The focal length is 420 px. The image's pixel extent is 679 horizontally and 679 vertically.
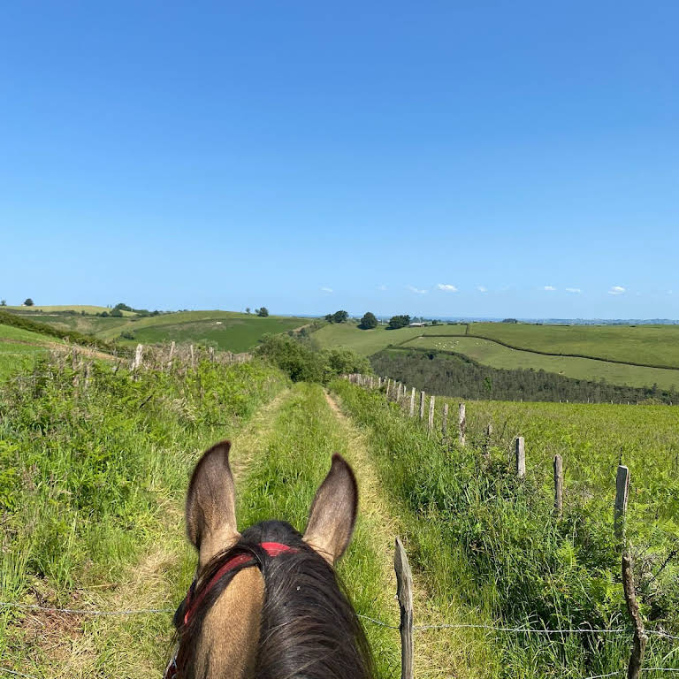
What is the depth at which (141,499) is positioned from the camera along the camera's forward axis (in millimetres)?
4621

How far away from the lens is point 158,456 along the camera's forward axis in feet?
17.5

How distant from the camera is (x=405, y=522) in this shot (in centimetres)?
535

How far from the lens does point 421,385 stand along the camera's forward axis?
71125mm

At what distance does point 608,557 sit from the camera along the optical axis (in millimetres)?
3080

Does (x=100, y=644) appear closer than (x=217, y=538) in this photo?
No

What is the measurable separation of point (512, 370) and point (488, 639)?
78684 millimetres

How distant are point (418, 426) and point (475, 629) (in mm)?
6040

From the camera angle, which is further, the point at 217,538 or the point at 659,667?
the point at 659,667

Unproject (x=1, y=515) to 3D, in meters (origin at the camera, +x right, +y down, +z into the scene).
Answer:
(-2.86, 1.49, 3.54)

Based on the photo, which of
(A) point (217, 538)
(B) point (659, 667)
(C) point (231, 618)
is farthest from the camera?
(B) point (659, 667)

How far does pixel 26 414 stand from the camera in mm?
4938

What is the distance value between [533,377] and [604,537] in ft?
241

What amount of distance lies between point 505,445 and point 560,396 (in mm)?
64337

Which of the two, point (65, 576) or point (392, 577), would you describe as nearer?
point (65, 576)

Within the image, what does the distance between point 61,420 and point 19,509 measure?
1.53 meters

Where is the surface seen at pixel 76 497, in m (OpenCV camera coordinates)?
(-2.60, 1.56, 4.15)

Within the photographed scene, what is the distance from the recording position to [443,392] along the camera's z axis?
71.1 metres

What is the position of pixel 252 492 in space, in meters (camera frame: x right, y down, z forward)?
(-1.13, 1.97, 5.43)

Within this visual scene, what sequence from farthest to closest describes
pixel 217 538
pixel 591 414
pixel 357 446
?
pixel 591 414, pixel 357 446, pixel 217 538

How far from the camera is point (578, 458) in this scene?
9.24m

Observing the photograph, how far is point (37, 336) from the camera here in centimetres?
2842

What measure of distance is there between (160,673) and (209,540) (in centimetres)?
222
